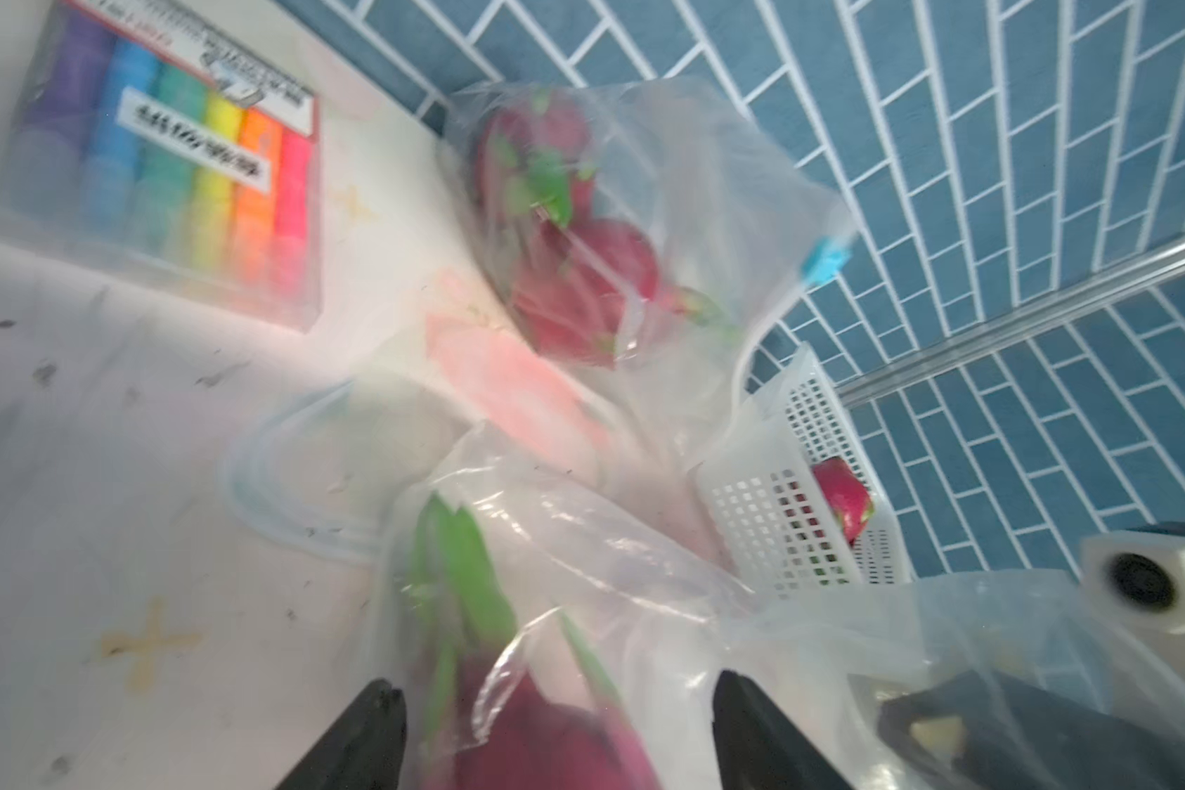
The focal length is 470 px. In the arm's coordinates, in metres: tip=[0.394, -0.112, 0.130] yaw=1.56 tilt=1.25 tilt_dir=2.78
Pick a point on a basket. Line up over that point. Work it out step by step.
Basket: pixel (758, 490)
Spot straight below the gripper: (308, 727)
Error right in the picture ≈ 0.308 m
Error up in the picture ≈ 0.177 m
Picture right, in the arm's axes = (cos(yaw), sin(yaw)) = (cos(1.56), sin(1.56)) = (0.011, 1.000)
Picture up, in the arm's axes = (-sin(yaw), cos(yaw)) = (-1.000, 0.011)
Move = error right · picture right + error up · picture up = 0.308 · (0.011, 1.000) + 0.177 · (-1.000, 0.011) = (-0.174, 0.310) m
Goal = tip + move = (0.394, -0.112) + (-0.174, 0.310) = (0.220, 0.198) m
Length of the move = √((-0.174)² + 0.310²) = 0.355 m
Lined up before the move (within 0.02 m)? 0.355 ≥ 0.02, so no
